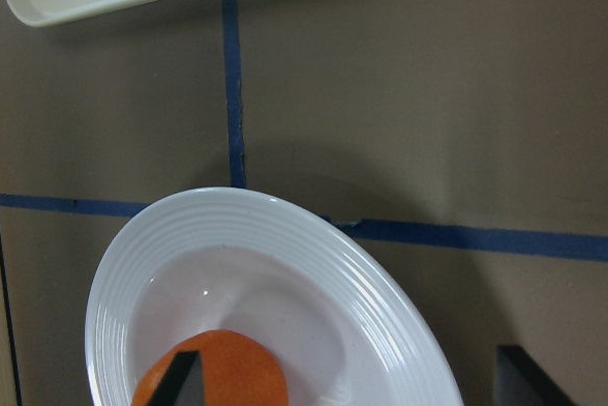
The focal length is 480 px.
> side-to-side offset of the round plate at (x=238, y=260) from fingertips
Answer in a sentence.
Measured sideways from the fingers, the position of the round plate at (x=238, y=260) is 4.8 cm left.
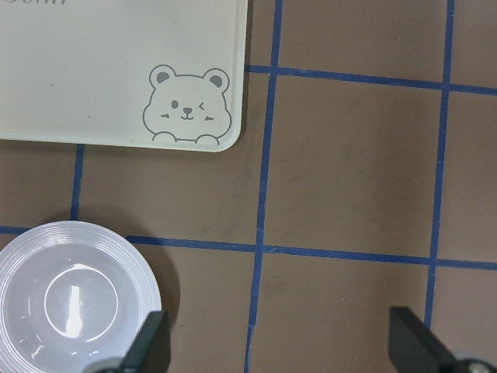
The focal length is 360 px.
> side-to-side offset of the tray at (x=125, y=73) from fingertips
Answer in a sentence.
Measured sideways from the fingers, the position of the tray at (x=125, y=73) is 17.7 cm left.
